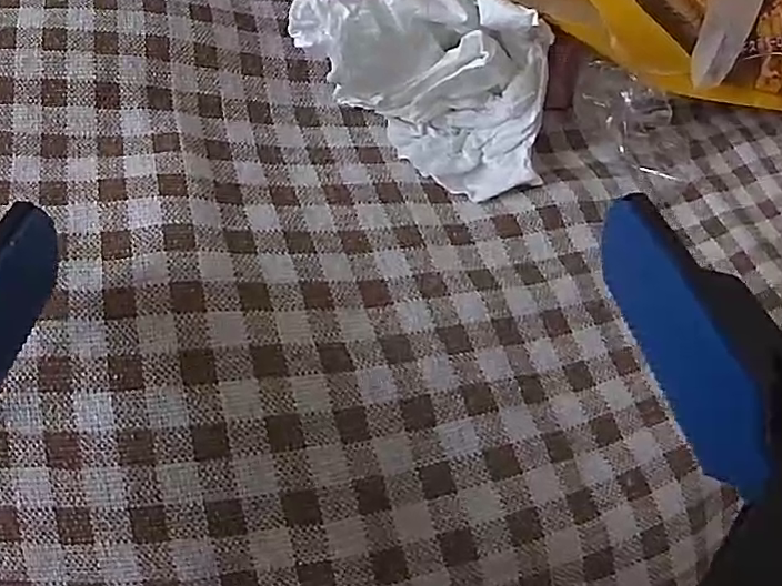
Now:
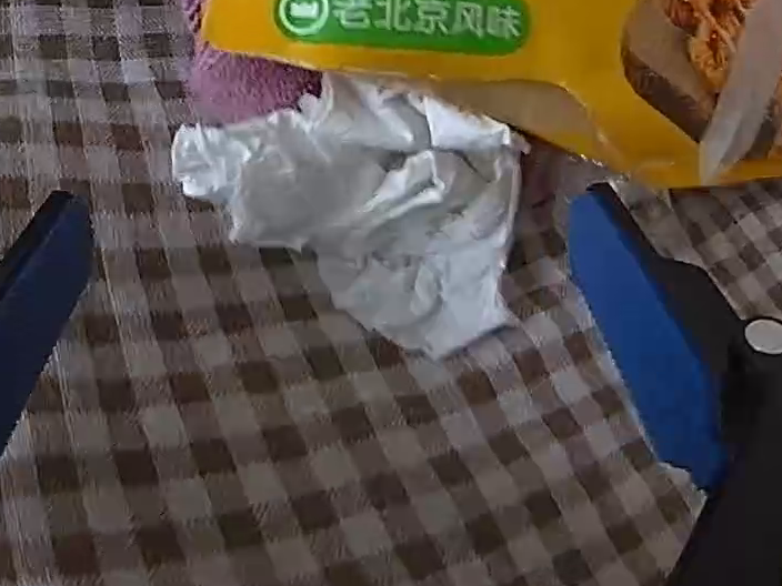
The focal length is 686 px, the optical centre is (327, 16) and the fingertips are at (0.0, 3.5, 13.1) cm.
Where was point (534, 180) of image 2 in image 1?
[559, 75]
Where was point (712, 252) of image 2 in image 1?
[709, 166]
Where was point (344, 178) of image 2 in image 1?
[414, 46]
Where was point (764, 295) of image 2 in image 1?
[754, 206]
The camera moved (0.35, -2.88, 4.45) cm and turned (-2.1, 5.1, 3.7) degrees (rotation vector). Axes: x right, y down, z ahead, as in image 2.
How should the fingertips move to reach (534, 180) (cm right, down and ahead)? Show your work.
Same point in image 1: (559, 75)
Lens distortion: small
Without the rotation = (559, 75) rotated by (2.1, -5.1, -3.7) degrees = (495, 36)
Disparity in y = 36 - 180 = -144 px
Pixels from centre = 36 - 16 = 20 px
Depth = (focal length * move down - pixels from centre * move ahead) / disparity = (686 * (-2.88) - 20 * 4.45) / (-144) = (-1975.68 - 89) / (-144) = -2064.68 / (-144) = 14.3 cm
Right of the camera ≈ 4.6 cm
Down from the camera ≈ 3.6 cm
Offset = (right, down, depth) - fingertips = (4.6, 3.6, 14.3) - (0.0, 3.5, 13.1) = (4.6, 0.1, 1.2) cm
Is that point where the fingertips would close? maybe
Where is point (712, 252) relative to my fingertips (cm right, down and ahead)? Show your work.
Same point in image 1: (709, 166)
Lens distortion: too large to triangulate
Depth ≈ 14.7 cm
Right of the camera ≈ 9.8 cm
Down from the camera ≈ 6.0 cm
Offset = (right, down, depth) - fingertips = (9.8, 6.0, 14.7) - (0.0, 3.5, 13.1) = (9.8, 2.5, 1.6) cm
Is that point where the fingertips would close? no
